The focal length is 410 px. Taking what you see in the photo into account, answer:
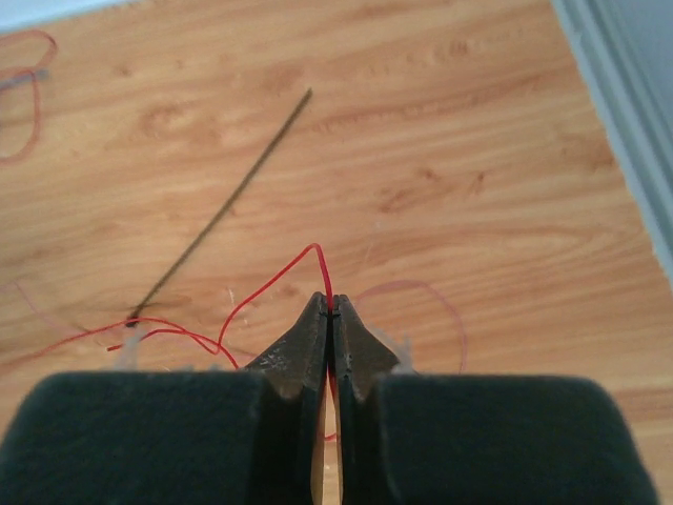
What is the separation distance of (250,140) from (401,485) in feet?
1.154

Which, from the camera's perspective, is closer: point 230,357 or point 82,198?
point 230,357

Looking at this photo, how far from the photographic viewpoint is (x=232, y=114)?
364 millimetres

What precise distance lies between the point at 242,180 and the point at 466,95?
0.656ft

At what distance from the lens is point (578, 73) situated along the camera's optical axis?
0.331 metres

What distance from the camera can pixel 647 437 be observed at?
25.3cm

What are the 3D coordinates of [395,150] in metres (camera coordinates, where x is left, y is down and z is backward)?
(-0.051, -0.080, -0.333)

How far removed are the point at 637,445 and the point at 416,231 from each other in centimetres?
19.4

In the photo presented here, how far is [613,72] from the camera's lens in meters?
0.339

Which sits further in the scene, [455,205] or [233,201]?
[233,201]

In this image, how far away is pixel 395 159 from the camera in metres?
0.330

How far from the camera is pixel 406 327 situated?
29.2 cm

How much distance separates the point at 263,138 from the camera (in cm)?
35.3

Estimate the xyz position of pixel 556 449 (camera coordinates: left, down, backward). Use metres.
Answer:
(-0.017, 0.015, -0.030)

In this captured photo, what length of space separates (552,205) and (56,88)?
0.467 metres

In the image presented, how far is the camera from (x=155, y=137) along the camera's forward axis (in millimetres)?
368
